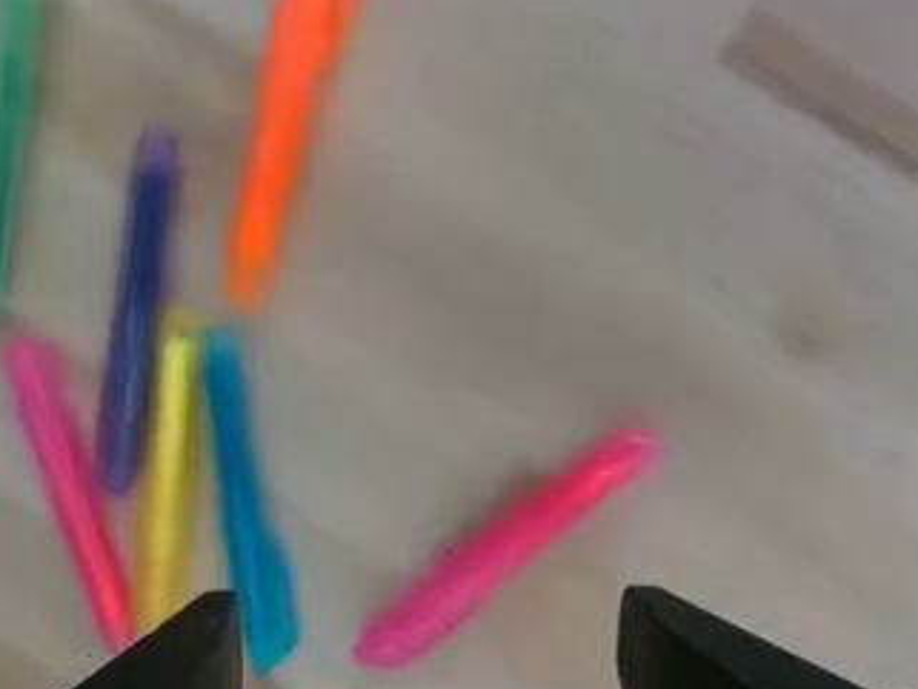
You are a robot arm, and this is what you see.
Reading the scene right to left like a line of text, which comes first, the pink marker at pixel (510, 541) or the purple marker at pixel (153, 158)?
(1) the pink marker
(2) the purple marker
(1)
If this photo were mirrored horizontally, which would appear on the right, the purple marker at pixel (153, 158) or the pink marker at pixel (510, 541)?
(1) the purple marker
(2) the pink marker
(1)
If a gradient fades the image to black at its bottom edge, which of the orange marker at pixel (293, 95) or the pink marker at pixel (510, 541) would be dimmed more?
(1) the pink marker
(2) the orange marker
(1)
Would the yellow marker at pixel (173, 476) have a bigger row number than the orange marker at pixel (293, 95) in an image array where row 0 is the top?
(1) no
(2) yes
(2)
